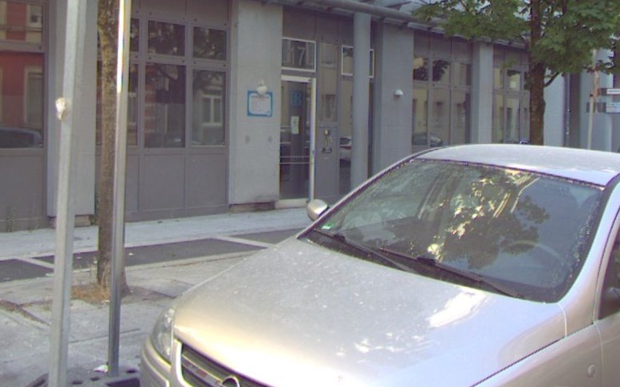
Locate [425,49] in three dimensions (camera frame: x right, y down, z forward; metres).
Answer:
(2.41, -2.95, 17.16)

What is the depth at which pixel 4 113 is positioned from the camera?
9825 millimetres

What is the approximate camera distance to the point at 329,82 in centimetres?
1781

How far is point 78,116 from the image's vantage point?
2260 mm

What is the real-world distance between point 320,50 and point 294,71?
368cm

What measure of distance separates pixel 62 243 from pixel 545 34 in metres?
6.28

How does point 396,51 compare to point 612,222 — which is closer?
point 612,222

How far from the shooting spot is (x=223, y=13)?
1267 cm

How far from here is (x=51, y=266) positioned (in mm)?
7515

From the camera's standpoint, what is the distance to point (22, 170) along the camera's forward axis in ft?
33.2

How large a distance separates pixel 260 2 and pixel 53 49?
4.03 meters

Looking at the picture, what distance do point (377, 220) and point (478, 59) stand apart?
15.7 metres

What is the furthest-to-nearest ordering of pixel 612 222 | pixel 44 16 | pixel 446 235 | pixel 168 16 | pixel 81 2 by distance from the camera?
pixel 168 16
pixel 44 16
pixel 446 235
pixel 612 222
pixel 81 2

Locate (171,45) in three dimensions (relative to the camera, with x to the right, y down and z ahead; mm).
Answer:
(-2490, -2551, 13971)

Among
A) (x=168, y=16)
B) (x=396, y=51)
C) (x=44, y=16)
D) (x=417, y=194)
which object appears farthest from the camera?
(x=396, y=51)

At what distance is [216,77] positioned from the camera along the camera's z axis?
521 inches

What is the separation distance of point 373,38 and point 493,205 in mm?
12512

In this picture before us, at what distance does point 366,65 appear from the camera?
14240mm

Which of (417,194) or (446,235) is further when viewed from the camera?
(446,235)

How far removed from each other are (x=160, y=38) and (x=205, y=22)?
213 centimetres

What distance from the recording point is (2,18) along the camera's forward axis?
14753 millimetres

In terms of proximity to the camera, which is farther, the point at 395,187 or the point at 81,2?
the point at 395,187

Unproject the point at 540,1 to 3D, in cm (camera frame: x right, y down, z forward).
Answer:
(313, -256, 1130)
